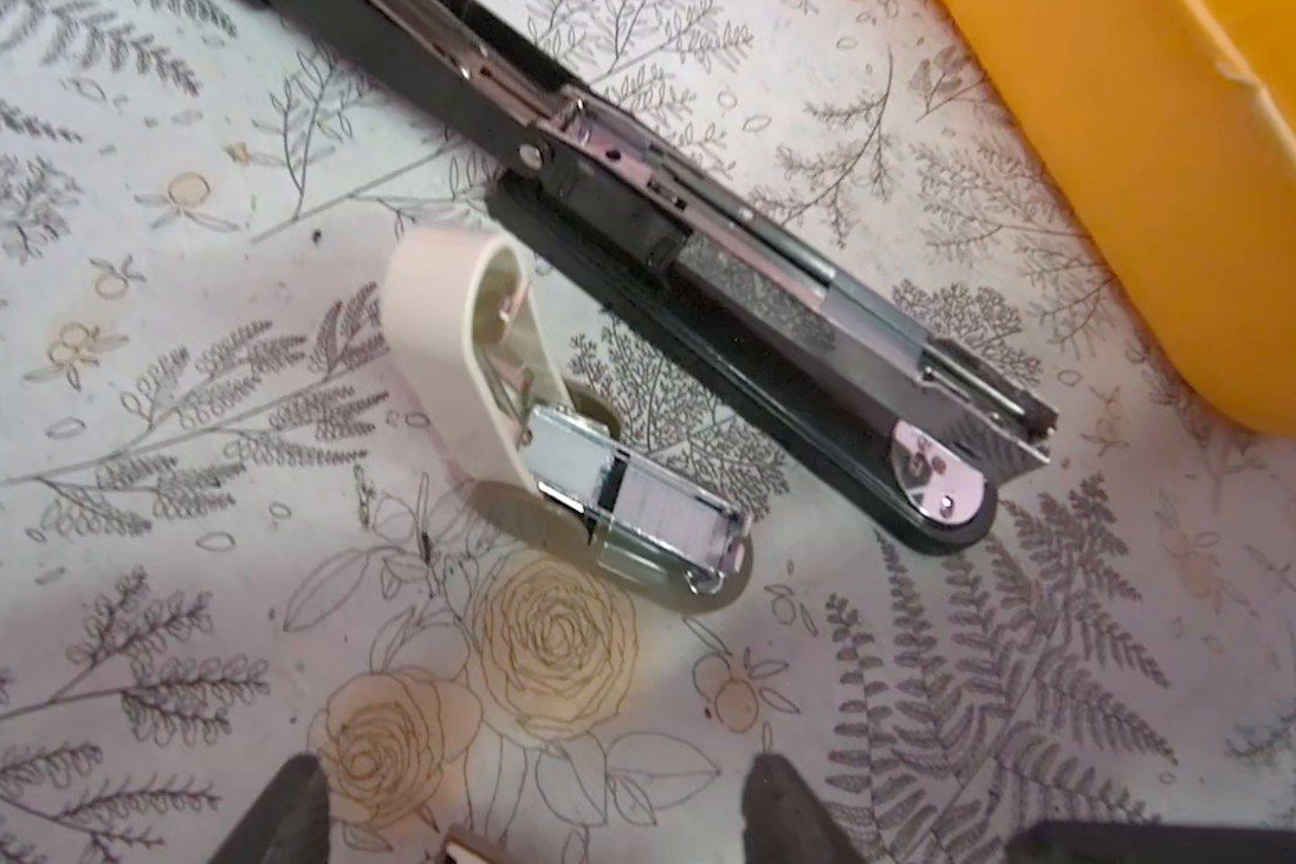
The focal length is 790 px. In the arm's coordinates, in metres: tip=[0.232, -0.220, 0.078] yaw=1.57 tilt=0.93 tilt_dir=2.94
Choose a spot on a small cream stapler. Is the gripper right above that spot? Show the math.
Small cream stapler: pixel (545, 410)
Spot straight below the gripper: (436, 780)
Gap right in the image ~ 0.016 m
Gap up in the image ~ 0.065 m
Image right, in the arm's axes = (cos(yaw), sin(yaw)) = (cos(1.57), sin(1.57)) = (0.001, 1.000)
Image up, in the arm's axes = (-sin(yaw), cos(yaw)) = (-1.000, 0.001)
Move = gap right * image right + gap up * image up = 0.016 * (0.001, 1.000) + 0.065 * (-1.000, 0.001) = (-0.065, 0.016) m
New position = tip + move = (0.232, -0.220) + (-0.065, 0.016) = (0.167, -0.204) m
Distance to move = sqrt((-0.065)**2 + 0.016**2) = 0.067 m
Lined up (within 0.02 m)? 0.067 >= 0.02, so no
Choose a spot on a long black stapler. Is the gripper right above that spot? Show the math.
Long black stapler: pixel (545, 176)
Spot straight below the gripper: (436, 780)
Gap right in the image ~ 0.018 m
Gap up in the image ~ 0.124 m
Image right, in the arm's axes = (cos(yaw), sin(yaw)) = (cos(1.57), sin(1.57)) = (0.001, 1.000)
Image up, in the arm's axes = (-sin(yaw), cos(yaw)) = (-1.000, 0.001)
Move = gap right * image right + gap up * image up = 0.018 * (0.001, 1.000) + 0.124 * (-1.000, 0.001) = (-0.124, 0.018) m
New position = tip + move = (0.232, -0.220) + (-0.124, 0.018) = (0.108, -0.202) m
Distance to move = sqrt((-0.124)**2 + 0.018**2) = 0.125 m
Lined up (within 0.02 m)? 0.125 >= 0.02, so no
